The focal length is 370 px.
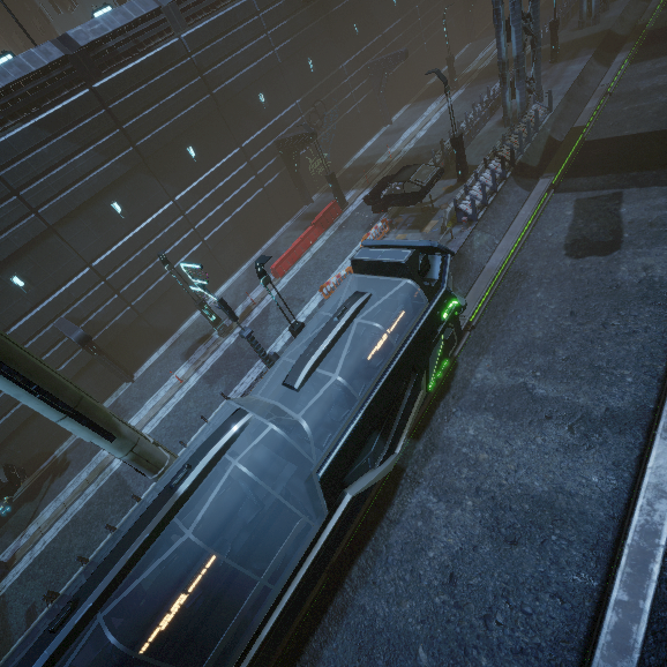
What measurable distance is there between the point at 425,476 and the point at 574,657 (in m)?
5.08

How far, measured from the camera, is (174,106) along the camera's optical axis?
68.5ft

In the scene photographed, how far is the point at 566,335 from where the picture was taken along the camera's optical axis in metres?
13.3

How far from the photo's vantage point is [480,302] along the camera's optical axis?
15166 millimetres

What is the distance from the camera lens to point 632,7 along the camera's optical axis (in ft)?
99.8

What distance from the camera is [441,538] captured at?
10294 millimetres

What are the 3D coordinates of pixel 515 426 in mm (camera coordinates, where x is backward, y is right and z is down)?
(-11712, 5703, 2943)

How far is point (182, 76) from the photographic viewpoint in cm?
2092

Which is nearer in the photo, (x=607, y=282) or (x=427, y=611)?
(x=427, y=611)

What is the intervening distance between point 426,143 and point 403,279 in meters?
21.7

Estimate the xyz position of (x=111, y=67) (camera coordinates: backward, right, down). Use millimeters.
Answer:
(-18803, -11234, -13386)

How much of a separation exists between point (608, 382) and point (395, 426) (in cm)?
688

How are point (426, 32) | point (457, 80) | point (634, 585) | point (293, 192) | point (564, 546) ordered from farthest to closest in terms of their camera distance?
point (426, 32) → point (457, 80) → point (293, 192) → point (564, 546) → point (634, 585)

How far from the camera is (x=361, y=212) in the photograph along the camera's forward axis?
24012mm

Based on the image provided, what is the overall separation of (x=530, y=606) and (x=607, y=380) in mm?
6947

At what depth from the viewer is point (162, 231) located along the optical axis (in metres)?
21.6

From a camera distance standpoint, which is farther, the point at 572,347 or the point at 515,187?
the point at 515,187

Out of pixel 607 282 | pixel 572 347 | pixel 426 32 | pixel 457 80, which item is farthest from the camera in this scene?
pixel 426 32

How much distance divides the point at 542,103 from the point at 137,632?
31719 millimetres

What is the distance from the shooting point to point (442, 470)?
1162 centimetres

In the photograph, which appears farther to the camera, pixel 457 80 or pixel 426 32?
pixel 426 32

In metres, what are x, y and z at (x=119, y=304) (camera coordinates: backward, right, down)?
(-20.40, -12.03, -1.63)

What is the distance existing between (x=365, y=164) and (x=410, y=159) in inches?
170
